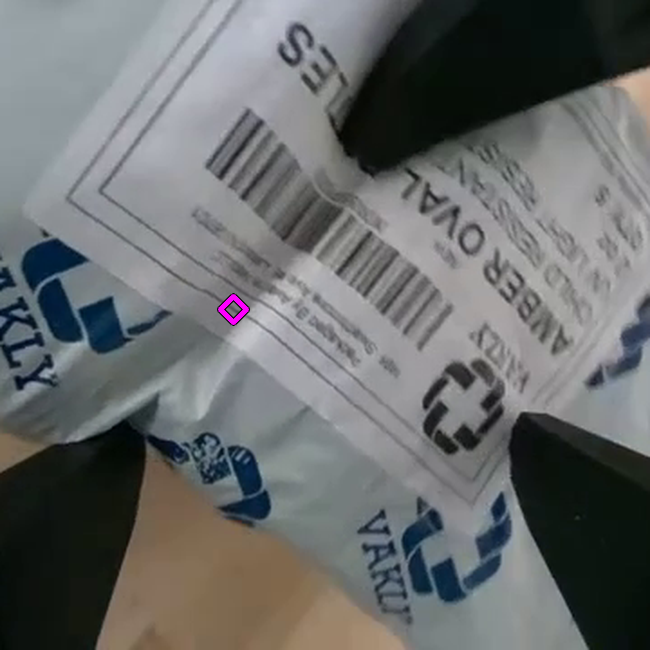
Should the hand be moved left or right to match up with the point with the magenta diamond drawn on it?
left
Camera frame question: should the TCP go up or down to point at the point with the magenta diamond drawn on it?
up
